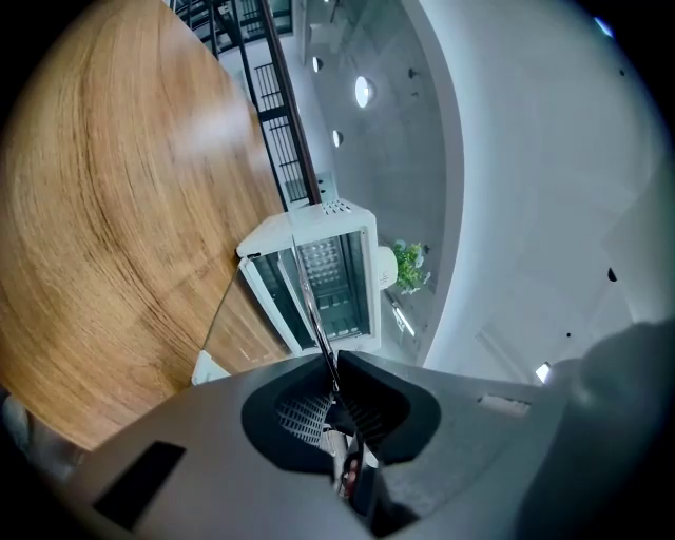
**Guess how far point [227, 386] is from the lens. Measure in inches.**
about 2.2 in

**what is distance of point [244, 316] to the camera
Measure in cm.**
about 26.4 cm

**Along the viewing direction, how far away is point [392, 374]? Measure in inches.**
about 2.6 in

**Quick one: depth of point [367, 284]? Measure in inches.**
about 13.4 in

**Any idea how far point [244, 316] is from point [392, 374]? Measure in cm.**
about 28.0 cm

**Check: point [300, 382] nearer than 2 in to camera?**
no

